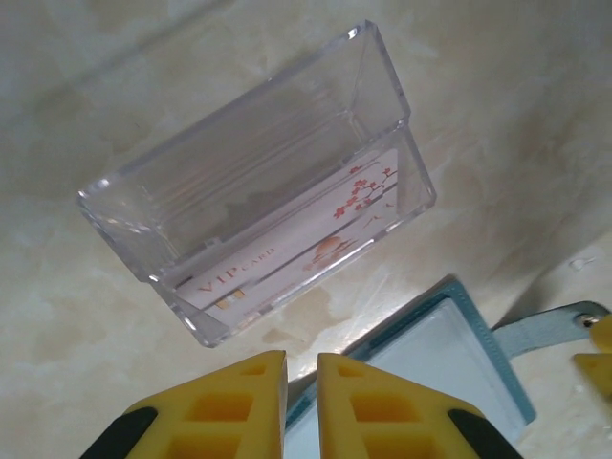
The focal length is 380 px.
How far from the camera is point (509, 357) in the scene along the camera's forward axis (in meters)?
0.21

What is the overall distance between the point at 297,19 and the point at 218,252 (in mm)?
113

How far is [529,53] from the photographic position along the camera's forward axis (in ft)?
0.62

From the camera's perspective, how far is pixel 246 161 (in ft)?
0.57

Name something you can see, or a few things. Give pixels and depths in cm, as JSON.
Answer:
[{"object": "tabletop", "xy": [497, 86], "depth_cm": 18.8}]

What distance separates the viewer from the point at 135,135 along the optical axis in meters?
0.16

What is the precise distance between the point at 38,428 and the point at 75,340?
0.05m

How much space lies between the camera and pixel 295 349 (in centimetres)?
19.1

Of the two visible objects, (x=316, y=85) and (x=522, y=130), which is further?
(x=522, y=130)

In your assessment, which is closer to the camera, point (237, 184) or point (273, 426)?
point (273, 426)

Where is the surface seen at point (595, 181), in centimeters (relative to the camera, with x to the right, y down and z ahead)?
(16.3, -2.8, 20.5)

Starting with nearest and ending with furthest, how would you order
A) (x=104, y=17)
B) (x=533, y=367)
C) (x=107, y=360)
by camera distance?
(x=104, y=17) < (x=107, y=360) < (x=533, y=367)

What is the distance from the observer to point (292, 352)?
19.1 centimetres

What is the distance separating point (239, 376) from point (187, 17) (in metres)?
0.15

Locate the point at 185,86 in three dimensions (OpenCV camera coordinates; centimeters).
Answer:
(-5.0, -6.4, 16.4)

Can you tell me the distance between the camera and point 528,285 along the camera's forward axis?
8.19 inches

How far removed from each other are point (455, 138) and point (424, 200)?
35 mm

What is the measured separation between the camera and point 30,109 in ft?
0.51
